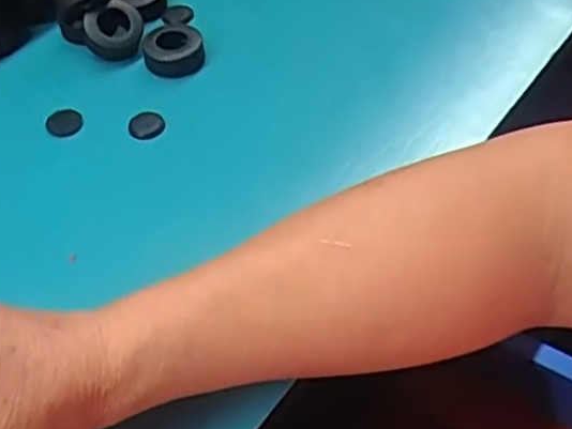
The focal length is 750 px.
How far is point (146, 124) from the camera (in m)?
0.428
